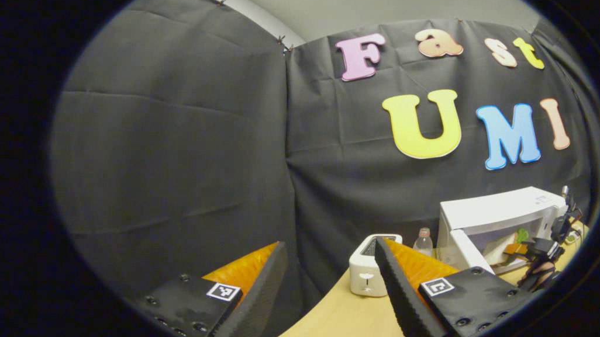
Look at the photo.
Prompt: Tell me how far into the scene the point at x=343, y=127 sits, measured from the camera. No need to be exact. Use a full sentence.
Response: In this image, the depth of the point at x=343, y=127 is roughly 830 mm.

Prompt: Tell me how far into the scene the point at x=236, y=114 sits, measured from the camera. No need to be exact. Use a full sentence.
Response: In this image, the depth of the point at x=236, y=114 is roughly 698 mm.

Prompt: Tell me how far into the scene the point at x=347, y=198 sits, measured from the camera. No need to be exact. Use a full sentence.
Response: In this image, the depth of the point at x=347, y=198 is roughly 796 mm.

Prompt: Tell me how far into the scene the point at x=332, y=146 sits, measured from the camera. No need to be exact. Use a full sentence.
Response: In this image, the depth of the point at x=332, y=146 is roughly 842 mm.

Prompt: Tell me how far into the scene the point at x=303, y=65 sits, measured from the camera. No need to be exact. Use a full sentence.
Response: In this image, the depth of the point at x=303, y=65 is roughly 1004 mm.

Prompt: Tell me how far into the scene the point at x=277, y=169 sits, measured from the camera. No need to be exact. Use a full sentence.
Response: In this image, the depth of the point at x=277, y=169 is roughly 843 mm.

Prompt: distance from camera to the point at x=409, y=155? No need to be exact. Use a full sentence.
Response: The range from the camera to the point at x=409, y=155 is 671 mm.

